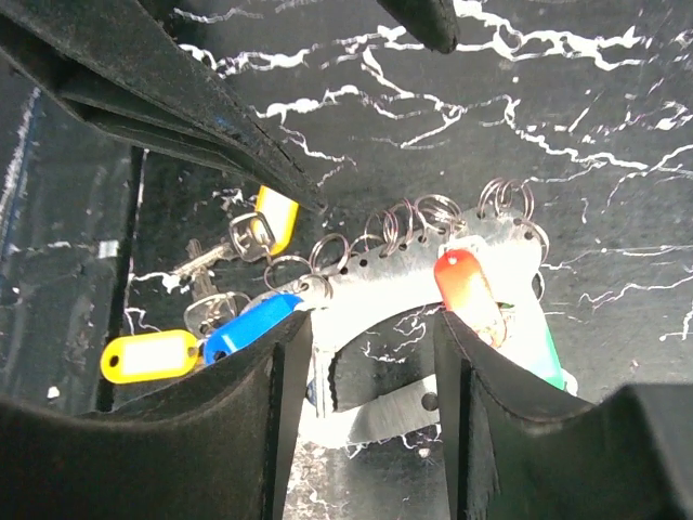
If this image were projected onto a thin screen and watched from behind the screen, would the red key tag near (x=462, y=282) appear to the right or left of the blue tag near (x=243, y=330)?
Left.
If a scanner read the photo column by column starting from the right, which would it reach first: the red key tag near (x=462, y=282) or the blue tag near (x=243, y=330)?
The red key tag.
